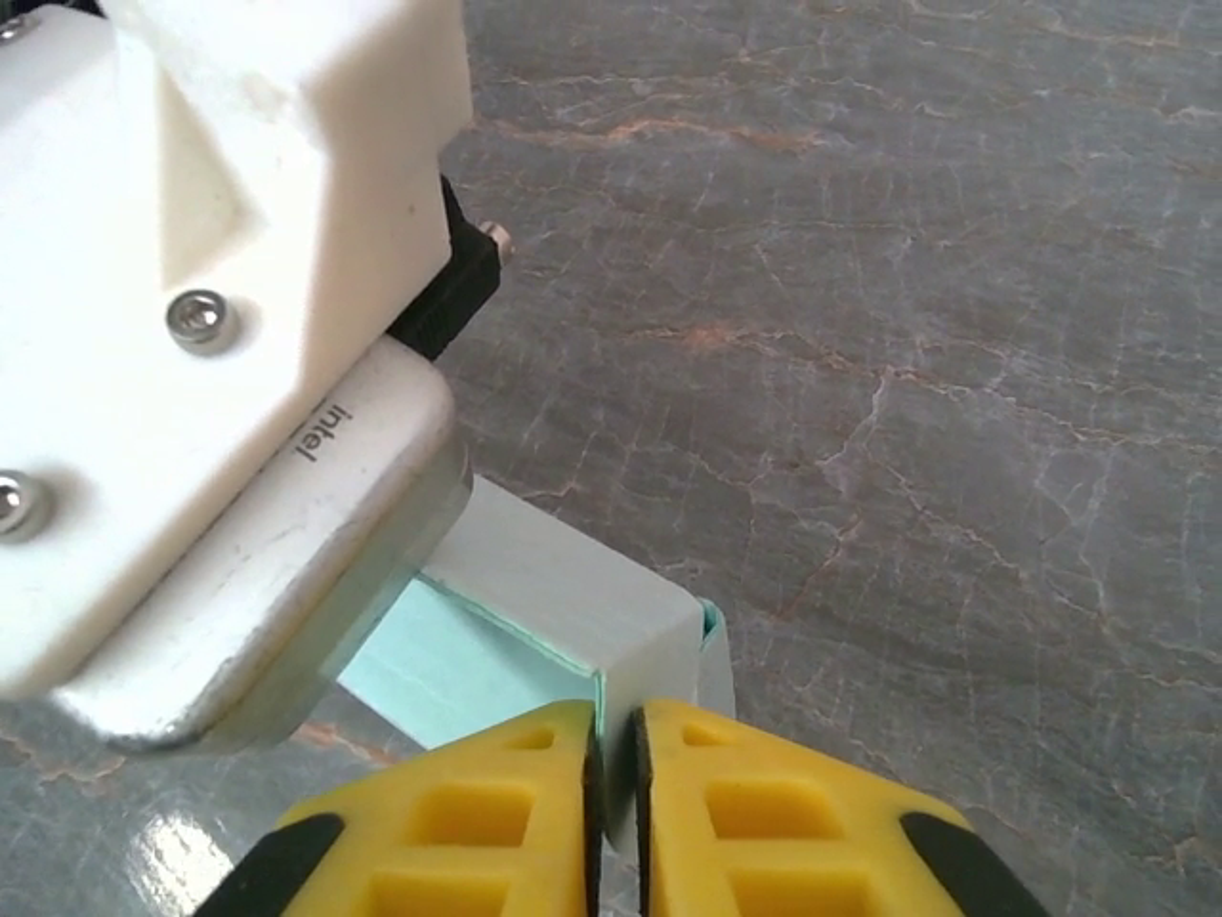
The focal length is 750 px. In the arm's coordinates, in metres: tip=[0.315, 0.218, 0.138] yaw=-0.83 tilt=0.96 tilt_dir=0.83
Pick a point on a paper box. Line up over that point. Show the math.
Paper box: pixel (554, 574)
Spot straight below the gripper: (621, 733)
Gap right in the picture ~ -0.010 m
Gap up in the picture ~ 0.021 m
Picture right, in the arm's axes = (cos(yaw), sin(yaw)) = (cos(-0.83), sin(-0.83)) = (0.675, -0.738)
Picture up, in the arm's axes = (-sin(yaw), cos(yaw)) = (0.738, 0.675)
Move = gap right * picture right + gap up * picture up = -0.010 * (0.675, -0.738) + 0.021 * (0.738, 0.675) = (0.009, 0.022) m
Target = tip + move = (0.315, 0.218) + (0.009, 0.022) = (0.324, 0.240) m
Distance to move = sqrt(0.009**2 + 0.022**2) = 0.024 m
Already lined up (within 0.02 m)? 0.024 >= 0.02, so no
